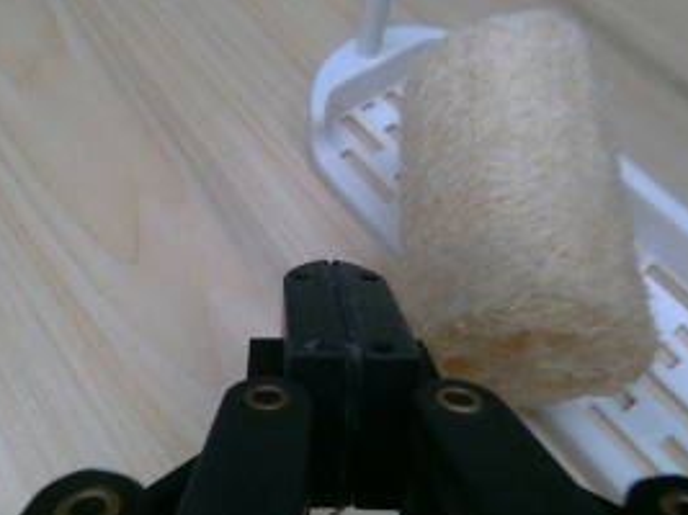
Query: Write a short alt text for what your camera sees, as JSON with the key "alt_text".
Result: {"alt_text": "A black gripper in front of a loofah resting on a white slotted rack, on a light wood-grain surface."}
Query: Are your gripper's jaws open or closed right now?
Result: The gripper's jaws are closed.
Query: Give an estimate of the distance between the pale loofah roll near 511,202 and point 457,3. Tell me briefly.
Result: Estimated: 0.134 meters.
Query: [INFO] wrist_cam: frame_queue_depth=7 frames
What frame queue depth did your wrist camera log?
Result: The wrist camera logged a frame queue depth of 7 frames.
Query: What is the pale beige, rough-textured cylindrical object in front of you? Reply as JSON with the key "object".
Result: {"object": "loofah"}
